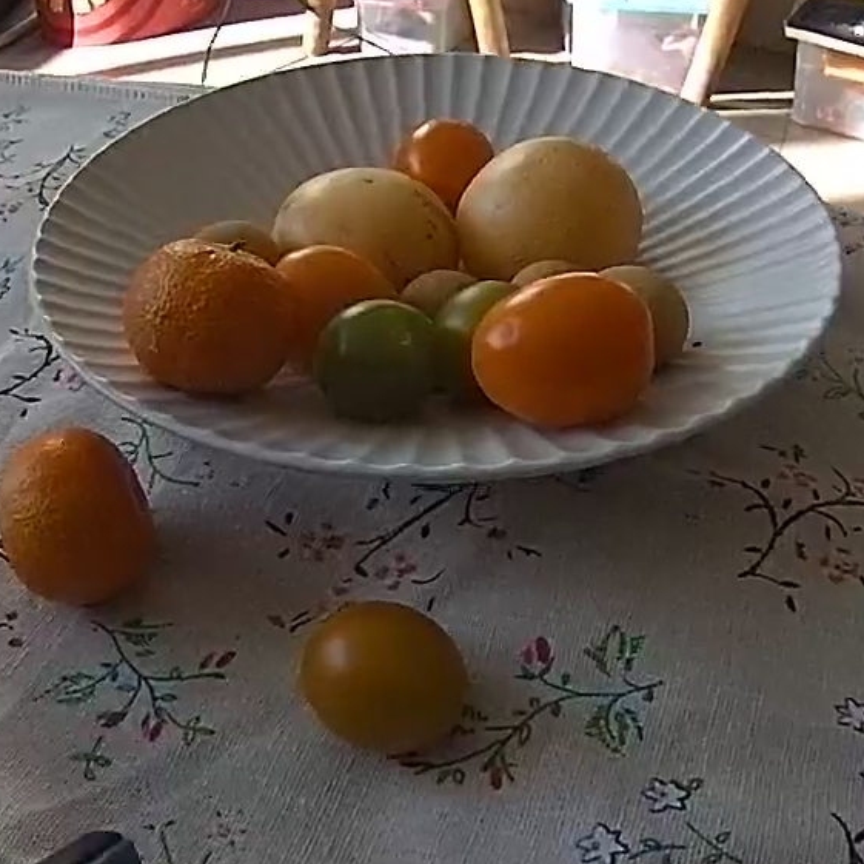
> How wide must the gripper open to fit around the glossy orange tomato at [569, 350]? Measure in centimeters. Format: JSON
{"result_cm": 3.7}
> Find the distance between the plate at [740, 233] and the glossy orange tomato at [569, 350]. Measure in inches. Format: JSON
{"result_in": 4.1}
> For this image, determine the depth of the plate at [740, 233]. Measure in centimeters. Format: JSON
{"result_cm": 30.1}
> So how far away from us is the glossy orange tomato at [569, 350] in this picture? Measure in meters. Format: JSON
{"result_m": 0.225}
